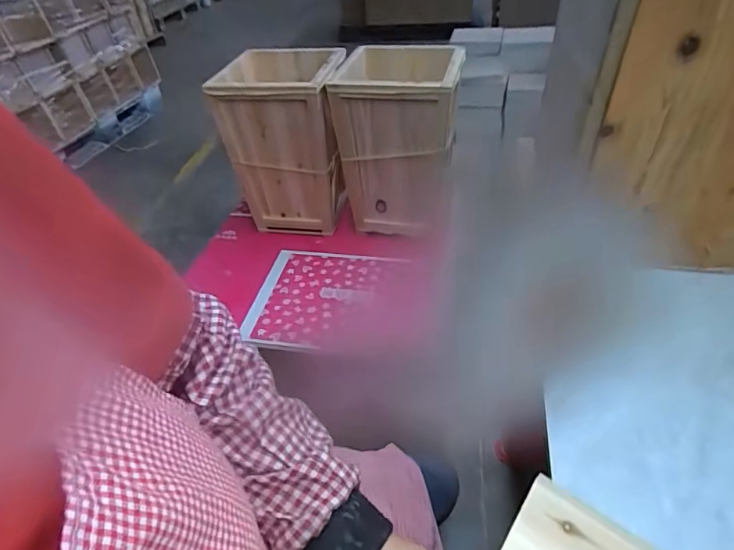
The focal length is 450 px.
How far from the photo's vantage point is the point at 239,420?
31.7cm

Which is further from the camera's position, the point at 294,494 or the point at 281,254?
the point at 281,254

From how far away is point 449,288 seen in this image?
89.3cm

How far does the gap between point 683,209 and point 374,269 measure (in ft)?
2.036

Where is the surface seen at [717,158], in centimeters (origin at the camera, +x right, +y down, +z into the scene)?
(38.1, -12.7, 48.7)

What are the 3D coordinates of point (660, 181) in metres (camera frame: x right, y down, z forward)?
(0.340, -0.109, 0.521)

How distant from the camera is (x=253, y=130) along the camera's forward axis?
97.5 centimetres

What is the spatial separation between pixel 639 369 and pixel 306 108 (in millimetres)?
750

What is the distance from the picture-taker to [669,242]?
567 millimetres

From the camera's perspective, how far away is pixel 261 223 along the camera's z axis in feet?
3.826

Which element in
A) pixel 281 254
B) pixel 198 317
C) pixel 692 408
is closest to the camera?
pixel 198 317

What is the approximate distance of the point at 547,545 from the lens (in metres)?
0.338

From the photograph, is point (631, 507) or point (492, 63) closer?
point (631, 507)

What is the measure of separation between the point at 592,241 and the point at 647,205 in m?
0.080

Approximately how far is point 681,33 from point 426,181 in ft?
2.061

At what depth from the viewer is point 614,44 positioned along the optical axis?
452 millimetres

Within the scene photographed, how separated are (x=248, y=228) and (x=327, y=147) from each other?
331 millimetres

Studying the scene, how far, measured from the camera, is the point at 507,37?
1.661 meters

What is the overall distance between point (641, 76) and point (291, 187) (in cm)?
75.1

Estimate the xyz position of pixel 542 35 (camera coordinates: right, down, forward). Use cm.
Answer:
(64.3, -88.2, 164.8)

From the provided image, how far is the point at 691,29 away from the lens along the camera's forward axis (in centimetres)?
41.1

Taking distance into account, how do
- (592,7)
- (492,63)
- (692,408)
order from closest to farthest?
(692,408), (592,7), (492,63)

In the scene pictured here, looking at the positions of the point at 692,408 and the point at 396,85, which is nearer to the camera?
the point at 692,408
